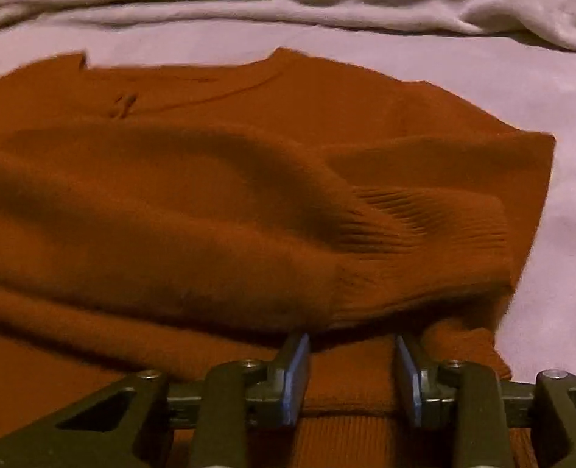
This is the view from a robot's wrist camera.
> Give the 3D distance separating the point at column 480, row 272 and the point at column 403, row 35. Give it in inches. Reply in plain English.
Looks like 12.1 inches.
> What is the depth separation between the point at column 3, row 389 and the point at column 403, row 35, the farther of the two (inches)? Reply in plain English.
That's about 9.7 inches.
> At what distance from the camera does the point at column 390, row 283 appear (inches)? Reply in plain English.
Its depth is about 6.2 inches.
> What's the z-distance of the point at column 480, row 272 from the camera (inches)? Reply in plain English.
About 5.8 inches.
> Let me know the depth of the point at column 329, row 187. Give it in inches. Reply in plain English.
7.2 inches.
> Is the point at column 134, row 219 in excess of 9 inches from the lens?
no
> From the camera, how far is the point at column 115, row 22 (inches)? Reply in plain English.
The point at column 115, row 22 sits about 17.0 inches away.
